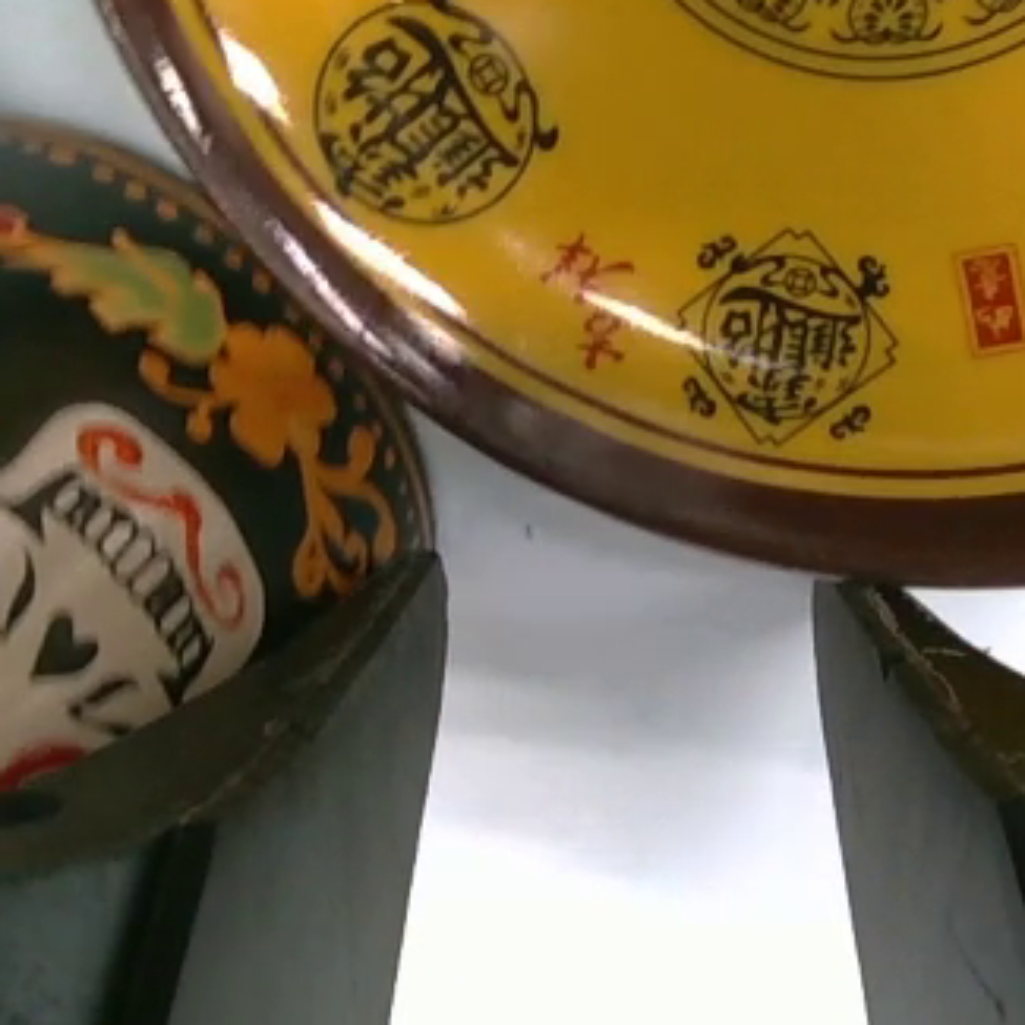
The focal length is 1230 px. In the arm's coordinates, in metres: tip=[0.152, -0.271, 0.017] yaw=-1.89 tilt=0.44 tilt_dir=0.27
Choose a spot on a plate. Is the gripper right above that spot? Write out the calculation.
Plate: at (928, 121)
Where the gripper would land: (633, 532)
Error right in the image ≈ 0.031 m
Error up in the image ≈ 0.057 m
Image right, in the arm's axes = (cos(yaw), sin(yaw)) = (cos(-1.89), sin(-1.89)) = (-0.314, -0.949)
Image up, in the arm's axes = (-sin(yaw), cos(yaw)) = (0.949, -0.314)
Move = error right × image right + error up × image up = 0.031 × (-0.314, -0.949) + 0.057 × (0.949, -0.314) = (0.044, -0.047) m
Goal = tip + move = (0.152, -0.271) + (0.044, -0.047) = (0.196, -0.318) m
Distance to move = √(0.044² + (-0.047)²) = 0.064 m
Lined up (within 0.02 m)? 0.064 ≥ 0.02, so no
